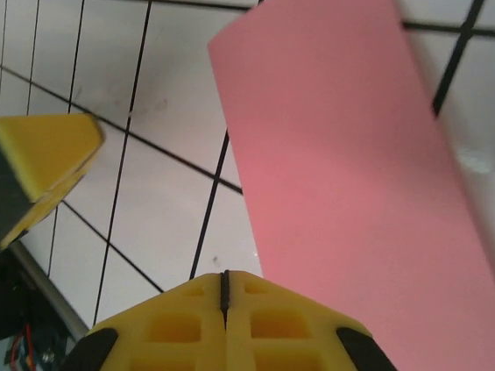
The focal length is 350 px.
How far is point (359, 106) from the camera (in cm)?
15.7
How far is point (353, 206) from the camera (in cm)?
16.1
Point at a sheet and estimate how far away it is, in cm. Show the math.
Pixel: (350, 152)
Opposite edges: (250, 221), (450, 150)
Apparent span = sqrt((450 - 250)^2 + (221 - 150)^2) = 212 px
True span: about 10.4 cm
Depth = focal length * true span / apparent span = 350 * 10.4 / 212 = 17.2 cm
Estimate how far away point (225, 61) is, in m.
0.208
